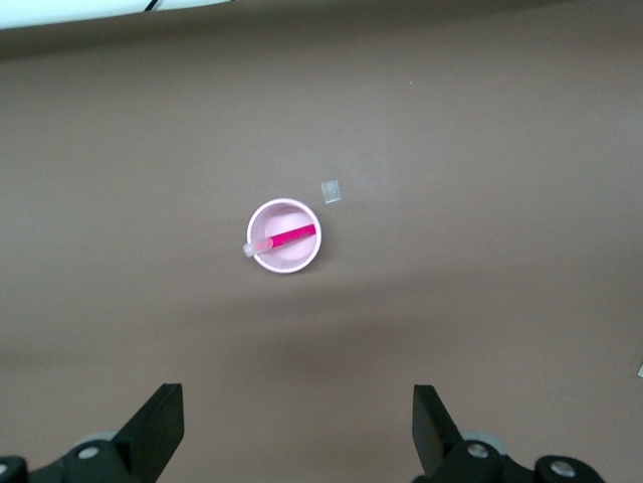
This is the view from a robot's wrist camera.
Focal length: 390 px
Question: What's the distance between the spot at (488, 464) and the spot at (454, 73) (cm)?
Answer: 56.3 cm

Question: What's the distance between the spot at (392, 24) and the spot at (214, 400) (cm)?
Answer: 61.1 cm

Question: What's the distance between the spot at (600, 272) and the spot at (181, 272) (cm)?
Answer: 62.0 cm

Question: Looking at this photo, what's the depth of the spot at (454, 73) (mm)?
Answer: 552 mm

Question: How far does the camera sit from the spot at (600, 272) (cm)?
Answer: 57.1 cm

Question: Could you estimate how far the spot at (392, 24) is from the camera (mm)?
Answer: 548 mm

